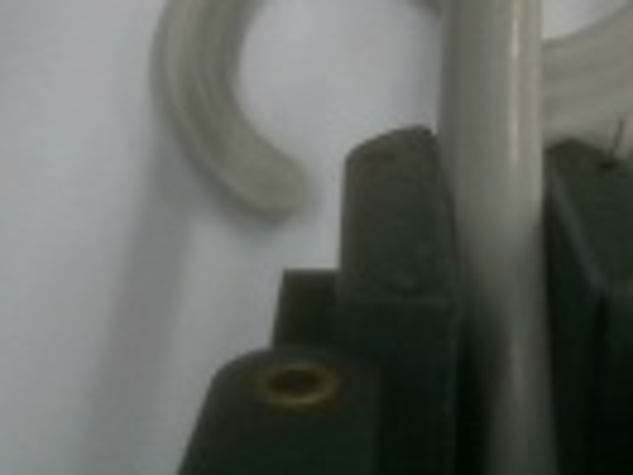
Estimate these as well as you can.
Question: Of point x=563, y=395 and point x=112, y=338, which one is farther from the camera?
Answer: point x=112, y=338

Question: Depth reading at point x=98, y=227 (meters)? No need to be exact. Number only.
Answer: 0.17

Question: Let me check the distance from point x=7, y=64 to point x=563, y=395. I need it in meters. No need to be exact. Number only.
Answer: 0.13

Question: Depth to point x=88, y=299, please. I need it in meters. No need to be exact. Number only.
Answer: 0.17

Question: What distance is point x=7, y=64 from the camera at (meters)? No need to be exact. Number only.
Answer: 0.18

